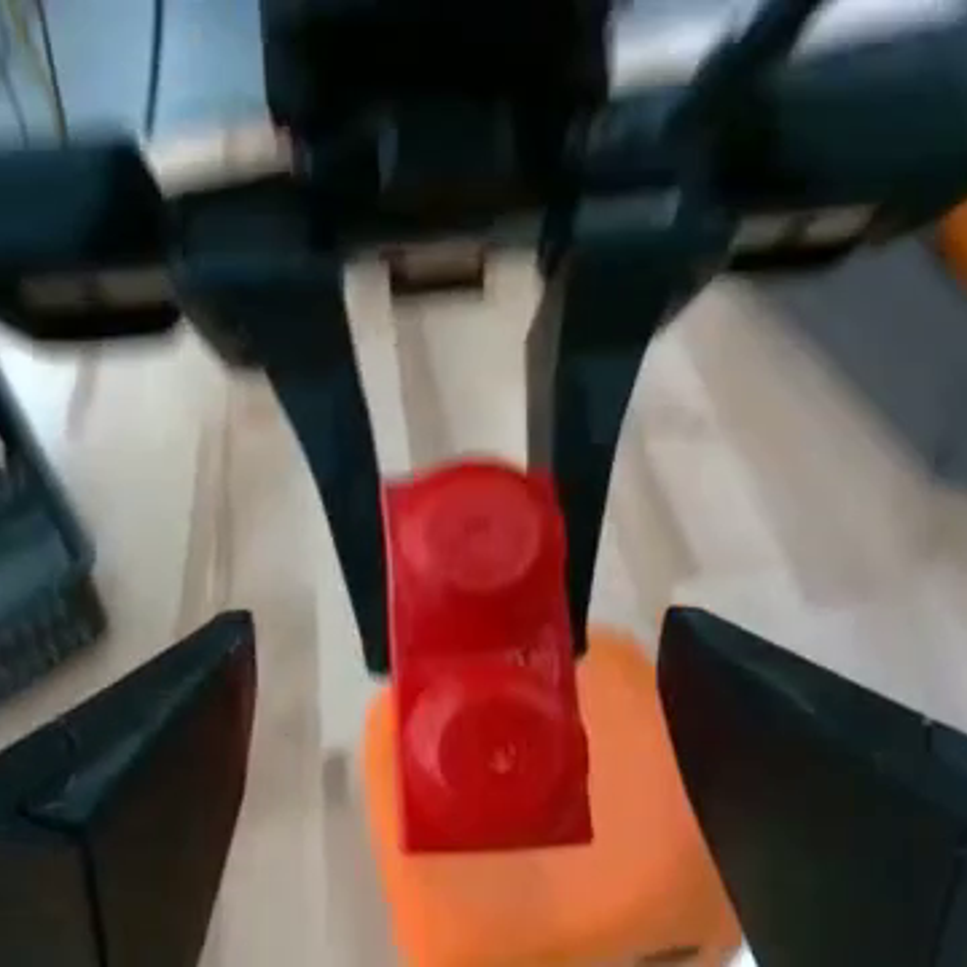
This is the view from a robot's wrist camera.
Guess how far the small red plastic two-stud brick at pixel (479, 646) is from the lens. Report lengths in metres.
Around 0.131 m.
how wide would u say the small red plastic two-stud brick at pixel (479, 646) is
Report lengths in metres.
About 0.027 m.
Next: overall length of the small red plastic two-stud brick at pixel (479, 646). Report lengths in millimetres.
Looks like 57 mm.
